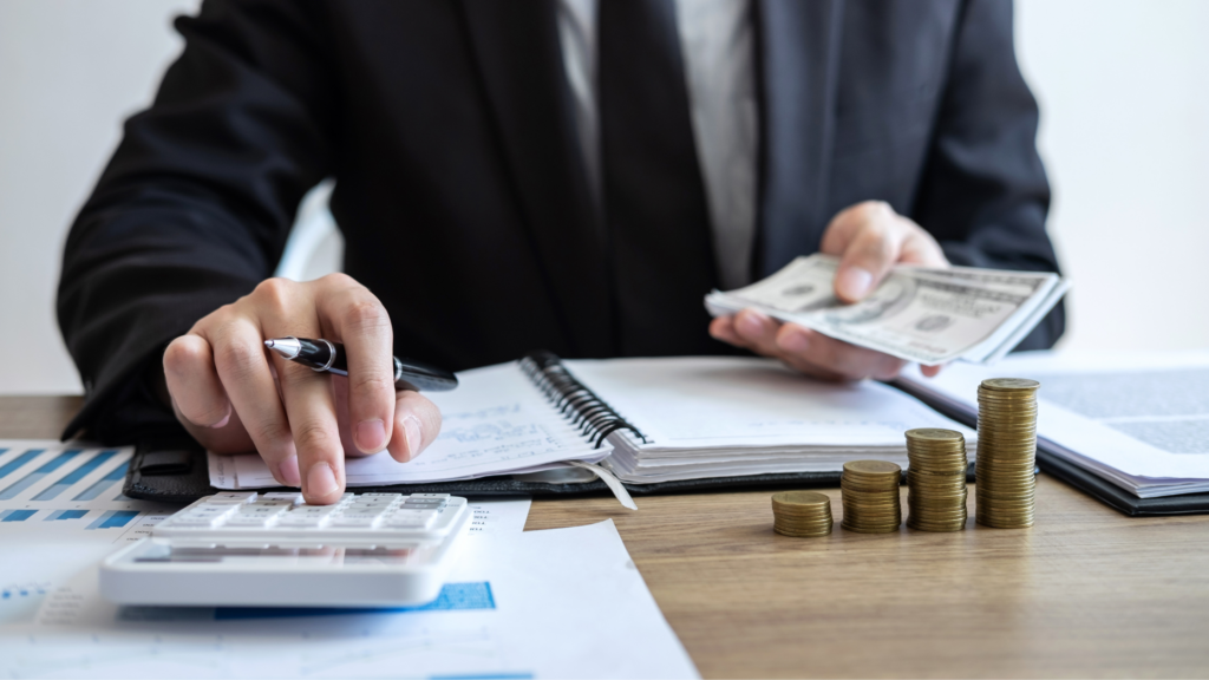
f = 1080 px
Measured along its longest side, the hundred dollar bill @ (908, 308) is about 162 mm.
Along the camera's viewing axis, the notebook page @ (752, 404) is 470 mm out.
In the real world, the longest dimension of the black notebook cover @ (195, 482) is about 307 mm.
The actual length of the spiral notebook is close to 303 mm.
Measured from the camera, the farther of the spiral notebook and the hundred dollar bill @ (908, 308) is the hundred dollar bill.
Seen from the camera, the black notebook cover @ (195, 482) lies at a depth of 388 mm.
